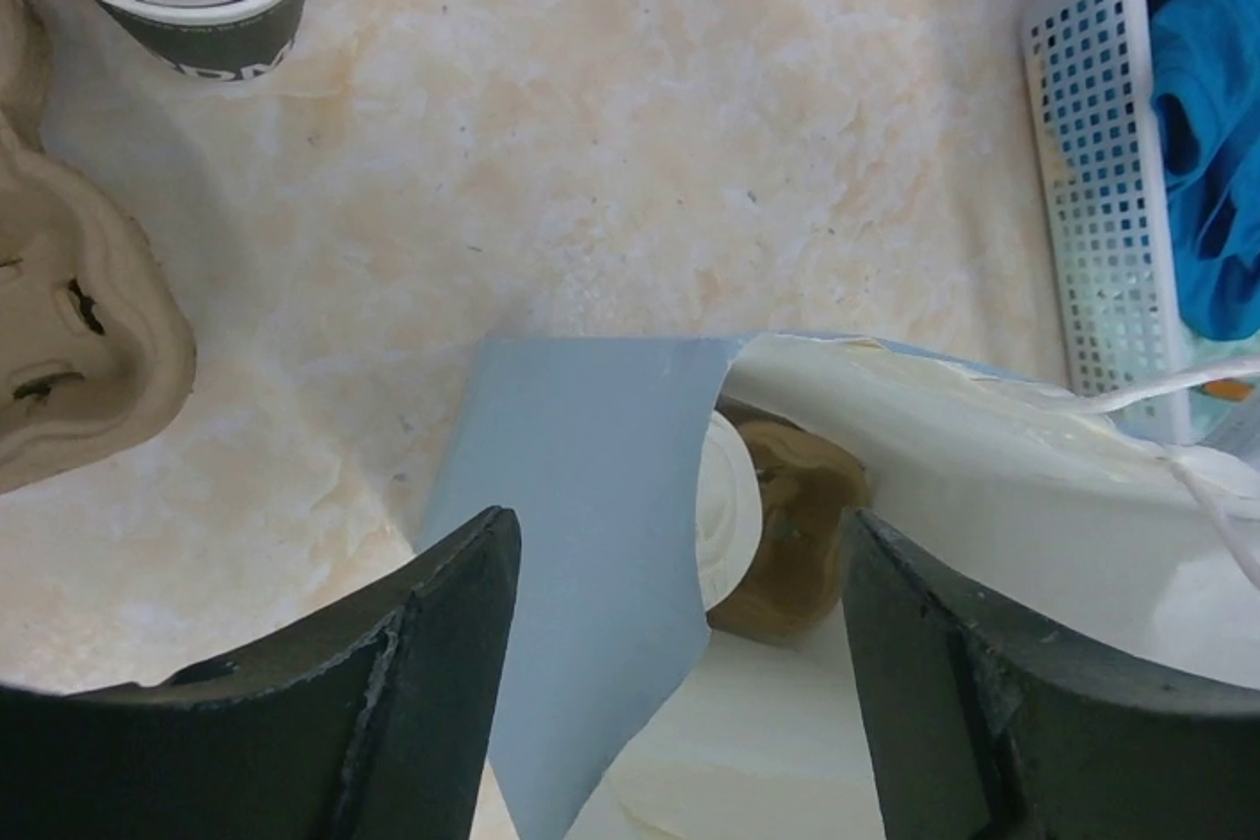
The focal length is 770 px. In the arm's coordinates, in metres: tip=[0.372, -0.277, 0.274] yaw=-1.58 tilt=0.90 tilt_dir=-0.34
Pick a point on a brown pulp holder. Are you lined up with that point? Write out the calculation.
Brown pulp holder: at (799, 534)
Going straight down, the gripper lands at: (669, 524)
Offset right in the image ≈ 0.158 m
Offset up in the image ≈ -0.046 m
Image right, in the arm's axes = (cos(yaw), sin(yaw)) = (cos(-1.58), sin(-1.58)) = (-0.009, -1.000)
Image up, in the arm's axes = (-sin(yaw), cos(yaw)) = (1.000, -0.009)
Move = offset right × image right + offset up × image up = 0.158 × (-0.009, -1.000) + (-0.046) × (1.000, -0.009) = (-0.047, -0.158) m
New position = tip + move = (0.372, -0.277) + (-0.047, -0.158) = (0.325, -0.435) m
Distance to move = √((-0.047)² + (-0.158)²) = 0.165 m
Lined up (within 0.02 m)? 0.165 ≥ 0.02, so no
